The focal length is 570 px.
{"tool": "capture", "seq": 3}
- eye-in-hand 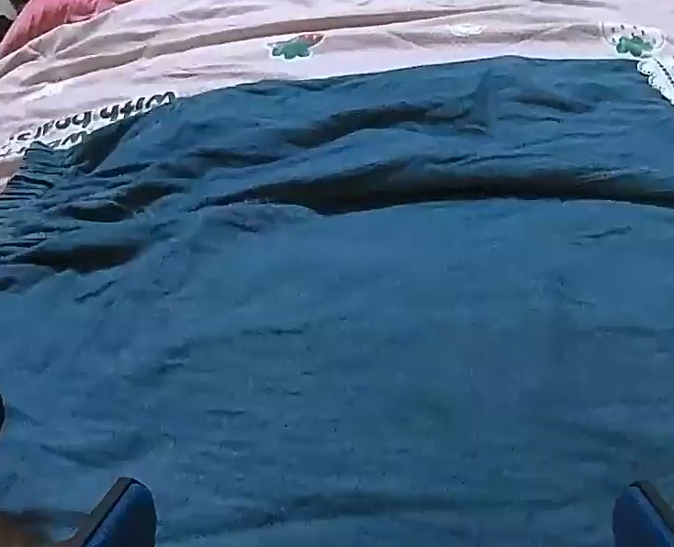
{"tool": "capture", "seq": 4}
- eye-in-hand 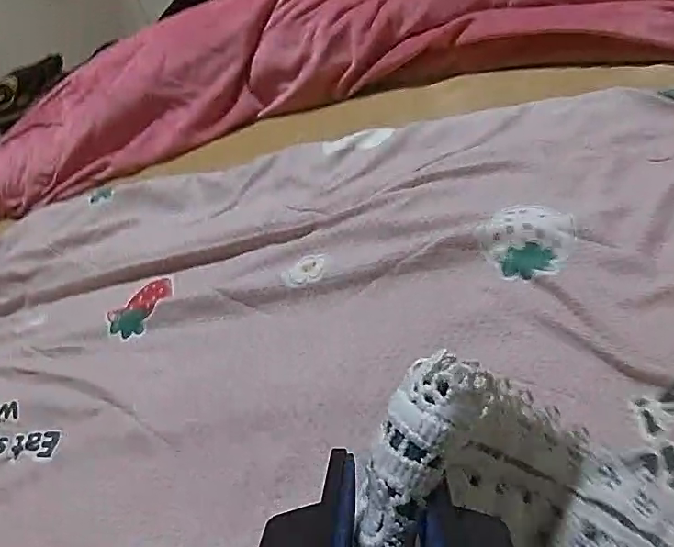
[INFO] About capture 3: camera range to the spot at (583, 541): 13.8 cm
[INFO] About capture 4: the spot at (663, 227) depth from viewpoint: 30.8 cm
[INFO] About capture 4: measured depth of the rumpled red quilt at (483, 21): 65.1 cm
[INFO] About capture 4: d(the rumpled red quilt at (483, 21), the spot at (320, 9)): 23.7 cm
